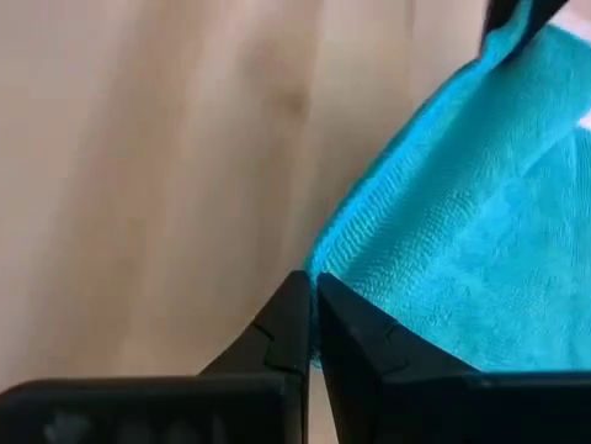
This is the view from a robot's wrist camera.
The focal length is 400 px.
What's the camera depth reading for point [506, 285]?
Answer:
approximately 15.9 cm
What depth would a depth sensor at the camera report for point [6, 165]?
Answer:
approximately 12.1 cm
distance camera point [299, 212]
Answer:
approximately 14.8 cm
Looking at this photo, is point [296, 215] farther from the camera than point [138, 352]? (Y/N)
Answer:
Y
